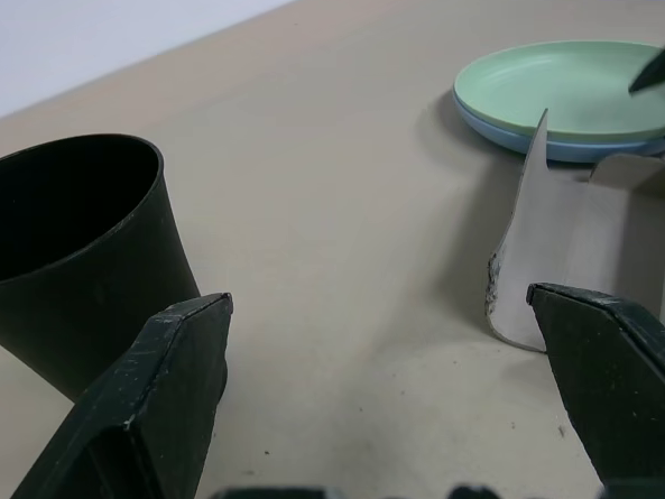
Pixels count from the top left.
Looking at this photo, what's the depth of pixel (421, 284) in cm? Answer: about 24.2 cm
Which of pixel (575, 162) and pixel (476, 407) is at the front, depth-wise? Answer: pixel (476, 407)
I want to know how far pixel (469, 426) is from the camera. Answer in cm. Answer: about 18.6 cm
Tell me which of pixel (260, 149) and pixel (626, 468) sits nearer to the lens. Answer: pixel (626, 468)
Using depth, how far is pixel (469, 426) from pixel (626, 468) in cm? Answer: about 12.4 cm
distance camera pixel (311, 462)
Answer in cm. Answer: about 18.2 cm
